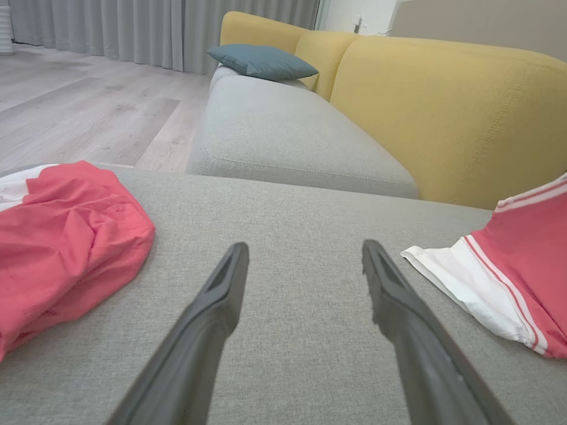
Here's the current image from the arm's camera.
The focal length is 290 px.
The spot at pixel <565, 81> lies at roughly 557 mm from the camera.
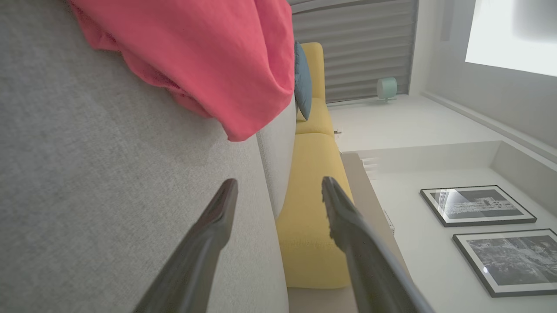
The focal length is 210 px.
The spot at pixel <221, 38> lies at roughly 134 mm from the camera.
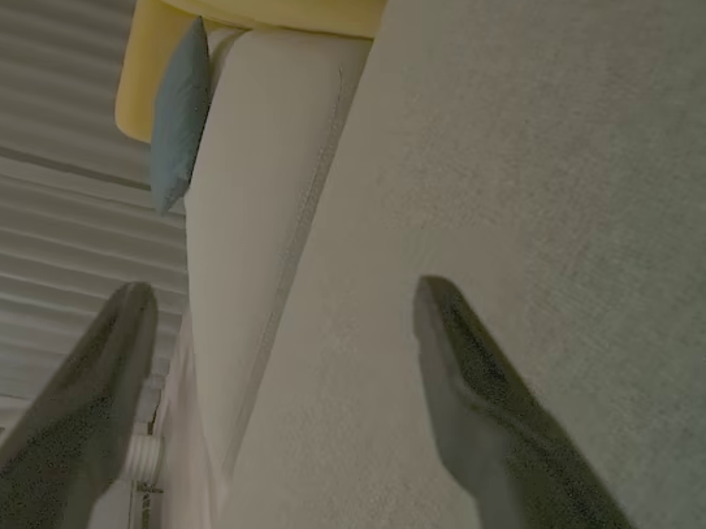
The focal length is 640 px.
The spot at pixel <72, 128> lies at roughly 3623 mm from the camera.
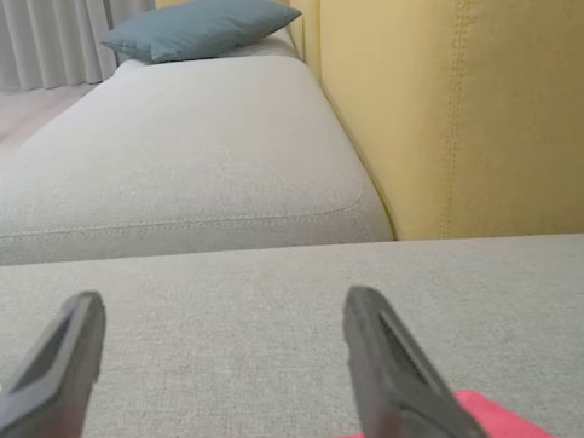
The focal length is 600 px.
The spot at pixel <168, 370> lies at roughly 309 mm from the camera.
